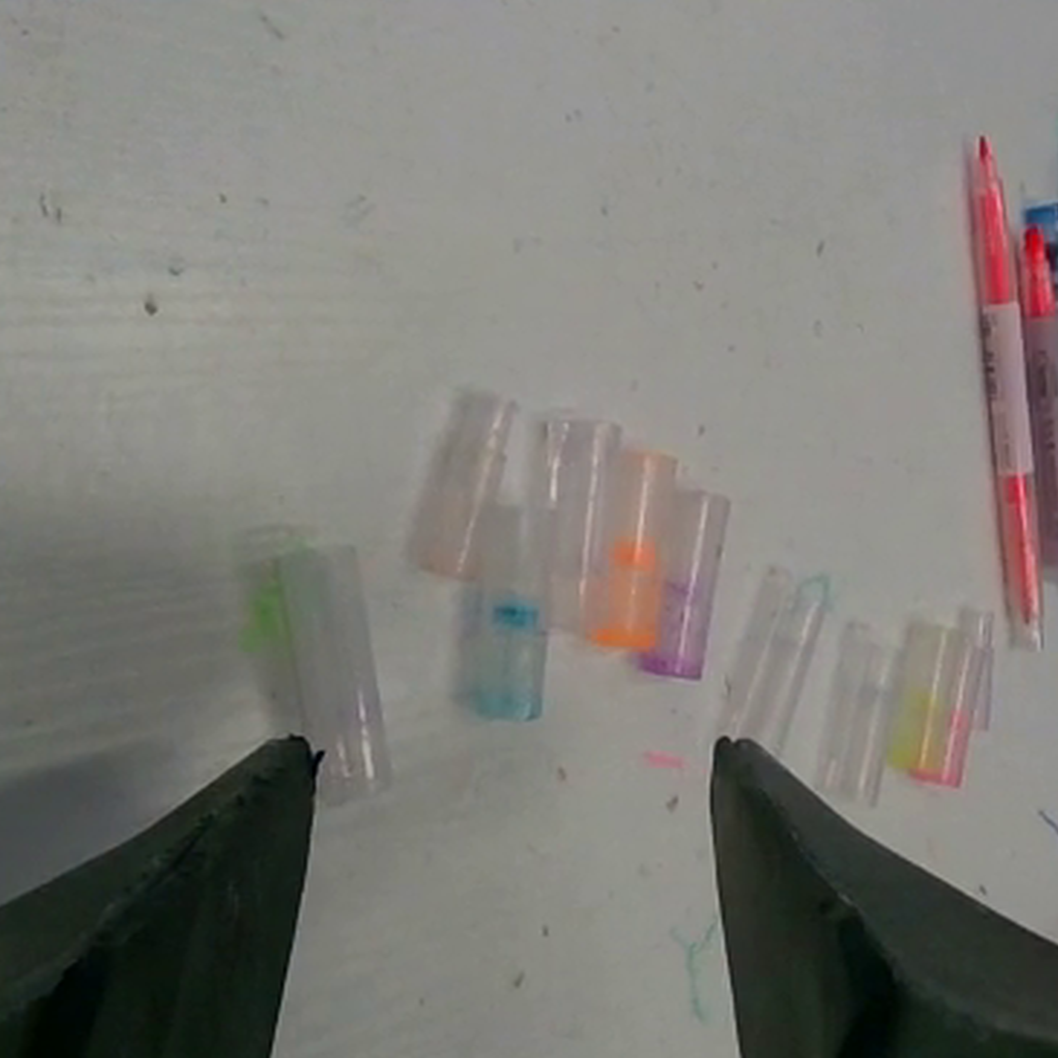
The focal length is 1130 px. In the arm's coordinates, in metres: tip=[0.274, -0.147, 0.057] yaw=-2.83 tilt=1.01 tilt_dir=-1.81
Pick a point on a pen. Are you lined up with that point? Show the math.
Pen: at (1004, 349)
Where the gripper would land if lowered vertically: (333, 707)
Offset right in the image ≈ 0.204 m
Offset up in the image ≈ 0.080 m
Image right, in the arm's axes = (cos(yaw), sin(yaw)) = (cos(-2.83), sin(-2.83)) = (-0.952, -0.307)
Image up, in the arm's axes = (-sin(yaw), cos(yaw)) = (0.307, -0.952)
Move = offset right * image right + offset up * image up = 0.204 * (-0.952, -0.307) + 0.080 * (0.307, -0.952) = (-0.170, -0.139) m
Goal = tip + move = (0.274, -0.147) + (-0.170, -0.139) = (0.104, -0.286) m
Length of the move = sqrt((-0.170)^2 + (-0.139)^2) = 0.220 m
Lined up (within 0.02 m)? 0.220 >= 0.02, so no
